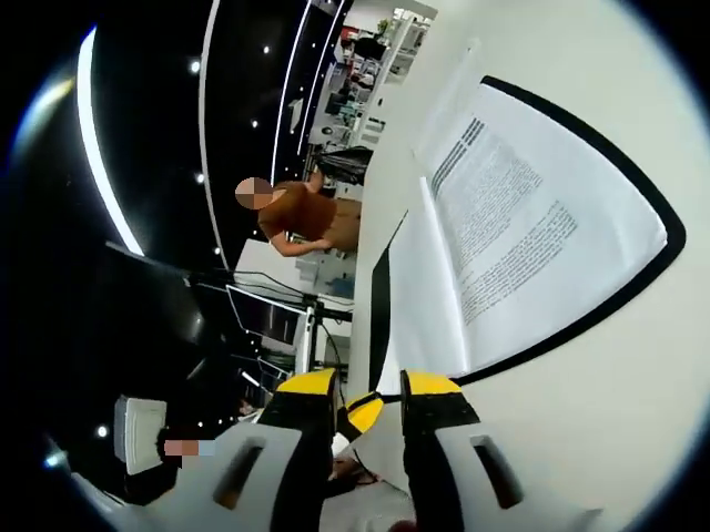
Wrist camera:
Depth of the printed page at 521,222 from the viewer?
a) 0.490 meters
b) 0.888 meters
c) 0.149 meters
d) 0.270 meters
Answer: c
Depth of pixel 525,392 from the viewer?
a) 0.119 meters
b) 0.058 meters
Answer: a
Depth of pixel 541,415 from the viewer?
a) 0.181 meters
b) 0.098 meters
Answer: b
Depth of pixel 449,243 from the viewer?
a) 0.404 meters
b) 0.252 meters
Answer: b
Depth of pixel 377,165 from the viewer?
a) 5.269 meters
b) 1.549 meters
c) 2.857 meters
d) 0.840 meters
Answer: d
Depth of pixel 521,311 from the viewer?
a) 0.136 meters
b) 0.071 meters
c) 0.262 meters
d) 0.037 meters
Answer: a
